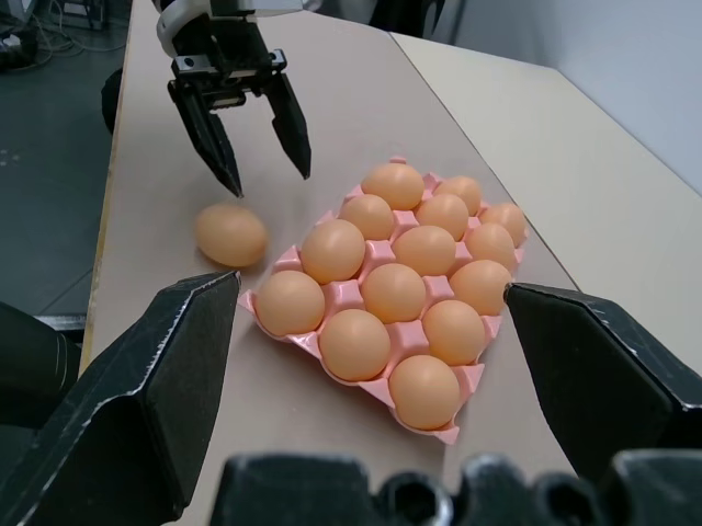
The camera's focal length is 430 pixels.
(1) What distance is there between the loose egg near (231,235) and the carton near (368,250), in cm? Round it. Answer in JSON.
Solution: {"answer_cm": 9}
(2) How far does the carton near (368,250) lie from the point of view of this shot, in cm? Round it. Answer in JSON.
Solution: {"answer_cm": 29}
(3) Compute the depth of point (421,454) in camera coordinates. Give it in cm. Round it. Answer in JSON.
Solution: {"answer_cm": 24}
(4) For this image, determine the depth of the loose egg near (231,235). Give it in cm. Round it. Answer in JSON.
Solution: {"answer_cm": 27}
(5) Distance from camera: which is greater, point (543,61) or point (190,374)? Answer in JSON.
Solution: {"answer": "point (543,61)"}
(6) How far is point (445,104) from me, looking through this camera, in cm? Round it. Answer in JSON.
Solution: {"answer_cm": 59}
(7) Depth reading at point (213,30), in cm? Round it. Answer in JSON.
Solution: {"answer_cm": 27}
